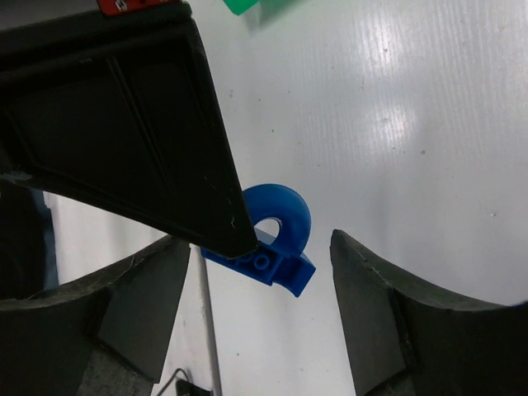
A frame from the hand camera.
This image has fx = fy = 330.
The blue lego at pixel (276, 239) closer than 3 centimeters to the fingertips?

Yes

